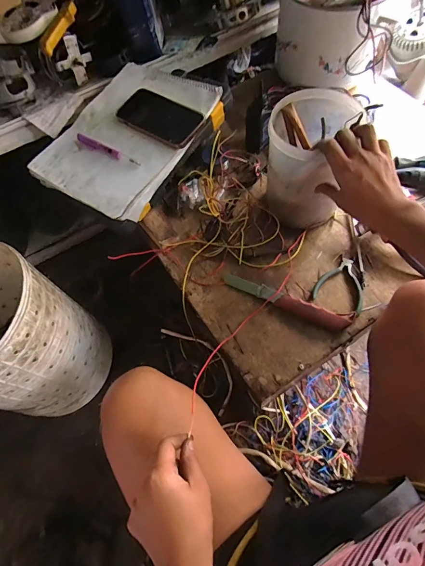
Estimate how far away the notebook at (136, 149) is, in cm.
62.3
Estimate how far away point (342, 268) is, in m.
0.560
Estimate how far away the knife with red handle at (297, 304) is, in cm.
55.4
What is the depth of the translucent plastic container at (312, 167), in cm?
56.6
